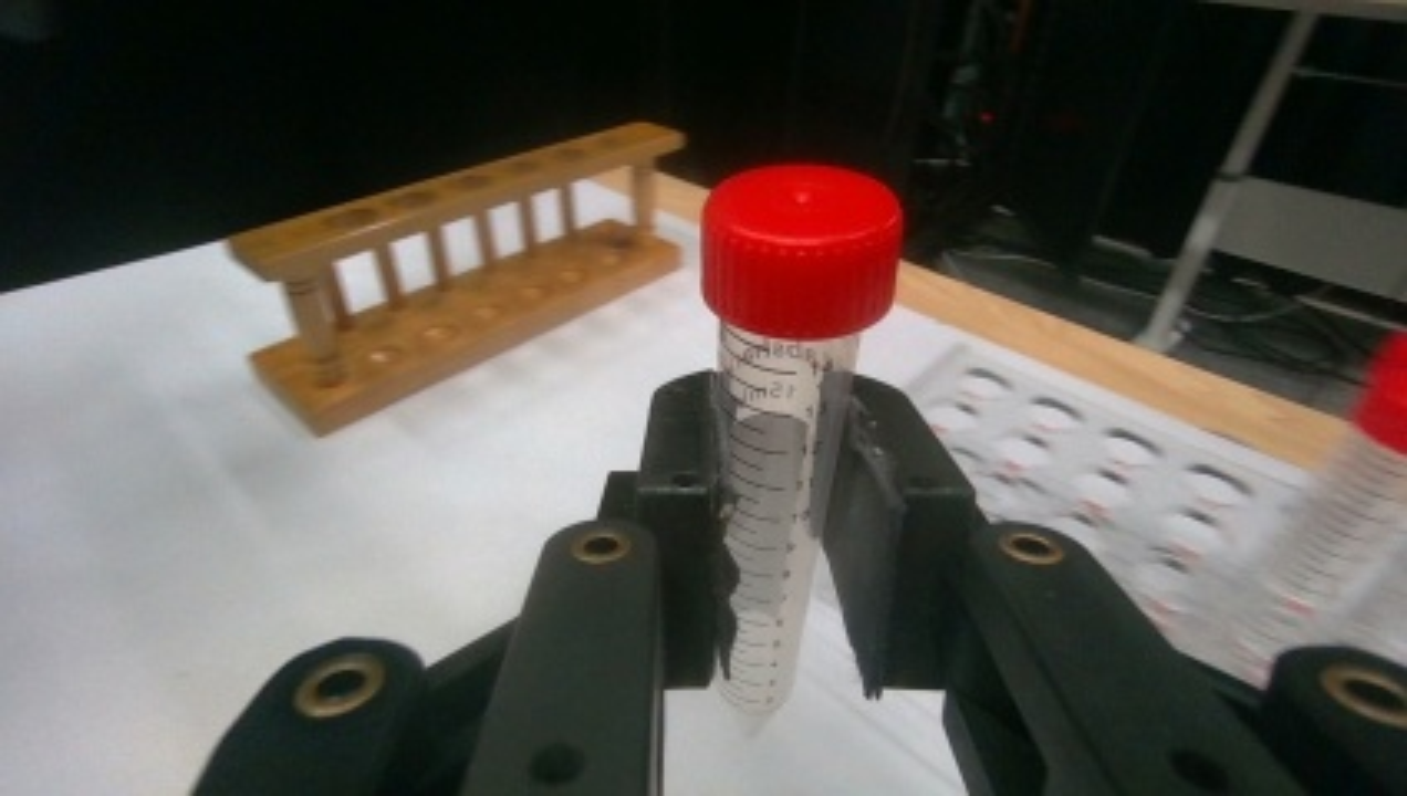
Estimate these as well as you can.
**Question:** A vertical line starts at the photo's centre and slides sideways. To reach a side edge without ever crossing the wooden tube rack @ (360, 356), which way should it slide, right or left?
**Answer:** Right.

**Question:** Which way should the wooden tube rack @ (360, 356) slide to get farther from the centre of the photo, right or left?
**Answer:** Left.

